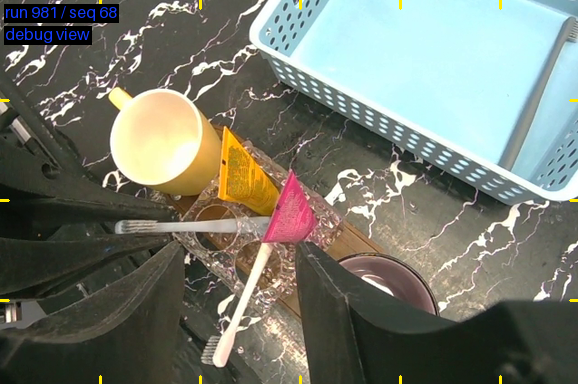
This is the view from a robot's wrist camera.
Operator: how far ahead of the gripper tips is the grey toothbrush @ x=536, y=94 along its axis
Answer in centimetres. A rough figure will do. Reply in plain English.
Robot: The grey toothbrush @ x=536, y=94 lies ahead of the gripper tips, along the gripper axis, by 22 cm.
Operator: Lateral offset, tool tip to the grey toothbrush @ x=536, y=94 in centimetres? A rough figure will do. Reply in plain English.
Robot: The side offset from the fingertips to the grey toothbrush @ x=536, y=94 works out to 28 cm right.
